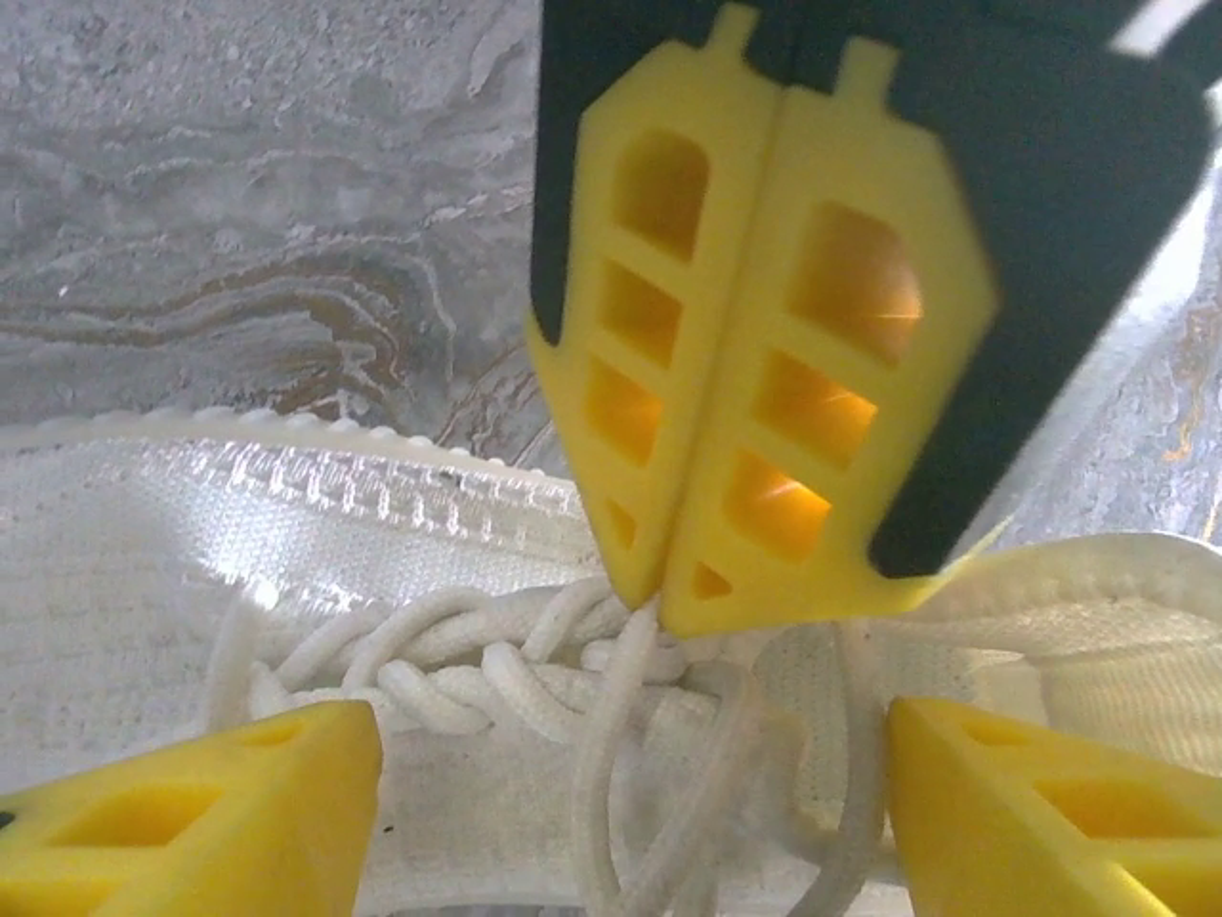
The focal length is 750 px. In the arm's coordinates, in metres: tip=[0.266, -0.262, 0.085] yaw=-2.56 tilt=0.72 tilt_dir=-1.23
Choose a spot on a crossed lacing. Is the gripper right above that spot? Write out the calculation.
Crossed lacing: pixel (579, 705)
Where the gripper would land: (630, 741)
Error right in the picture ≈ -0.005 m
Error up in the picture ≈ 0.003 m
Picture right, in the arm's axes = (cos(yaw), sin(yaw)) = (cos(-2.56), sin(-2.56)) = (-0.836, -0.549)
Picture up, in the arm's axes = (-sin(yaw), cos(yaw)) = (0.549, -0.836)
Move = error right * picture right + error up * picture up = -0.005 * (-0.836, -0.549) + 0.003 * (0.549, -0.836) = (0.006, 0.000) m
Target = tip + move = (0.266, -0.262) + (0.006, 0.000) = (0.272, -0.262) m
Length of the move = sqrt(0.006^2 + 0.000^2) = 0.006 m
Lined up (within 0.02 m)? 0.006 < 0.02, so yes
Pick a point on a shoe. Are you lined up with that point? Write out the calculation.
Shoe: pixel (214, 568)
Where the gripper would land: (630, 741)
Error right in the picture ≈ -0.062 m
Error up in the picture ≈ 0.024 m
Picture right, in the arm's axes = (cos(yaw), sin(yaw)) = (cos(-2.56), sin(-2.56)) = (-0.836, -0.549)
Picture up, in the arm's axes = (-sin(yaw), cos(yaw)) = (0.549, -0.836)
Move = error right * picture right + error up * picture up = -0.062 * (-0.836, -0.549) + 0.024 * (0.549, -0.836) = (0.065, 0.014) m
Target = tip + move = (0.266, -0.262) + (0.065, 0.014) = (0.331, -0.248) m
Length of the move = sqrt(0.065^2 + 0.014^2) = 0.066 m
Lined up (within 0.02 m)? 0.066 >= 0.02, so no
